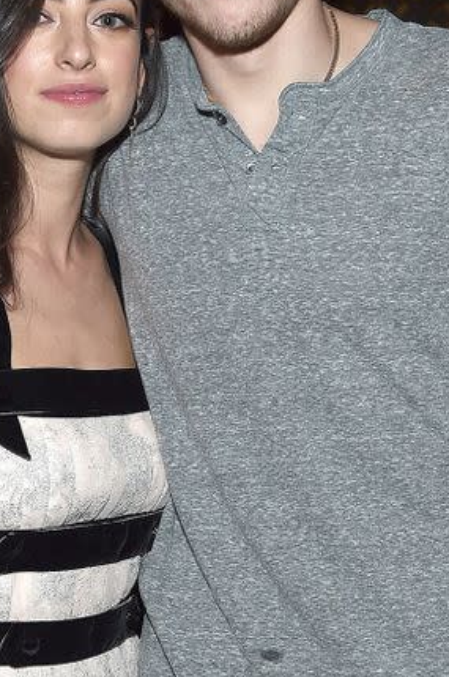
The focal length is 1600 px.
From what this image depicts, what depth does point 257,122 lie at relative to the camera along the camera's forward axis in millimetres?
1743

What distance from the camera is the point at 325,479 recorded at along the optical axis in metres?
1.63

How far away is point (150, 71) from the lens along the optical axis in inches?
73.0

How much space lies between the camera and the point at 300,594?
165cm

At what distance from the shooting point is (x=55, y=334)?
5.75ft

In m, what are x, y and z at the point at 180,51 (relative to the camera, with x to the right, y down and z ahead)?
(-0.05, -0.34, 1.91)

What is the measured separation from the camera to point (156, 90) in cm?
185

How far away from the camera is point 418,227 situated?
161 centimetres

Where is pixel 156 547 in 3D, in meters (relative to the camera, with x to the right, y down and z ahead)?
(-0.08, 0.24, 1.80)

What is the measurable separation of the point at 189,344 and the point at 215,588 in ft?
0.86

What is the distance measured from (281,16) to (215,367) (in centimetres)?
37

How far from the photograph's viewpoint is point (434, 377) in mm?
1625

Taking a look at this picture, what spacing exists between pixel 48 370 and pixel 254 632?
0.35 m

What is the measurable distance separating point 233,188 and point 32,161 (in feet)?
0.84

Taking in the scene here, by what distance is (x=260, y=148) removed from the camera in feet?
5.65

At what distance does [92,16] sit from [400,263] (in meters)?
0.45

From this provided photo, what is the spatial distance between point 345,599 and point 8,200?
1.88ft

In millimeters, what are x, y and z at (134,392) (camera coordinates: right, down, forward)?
(-101, 61, 1790)
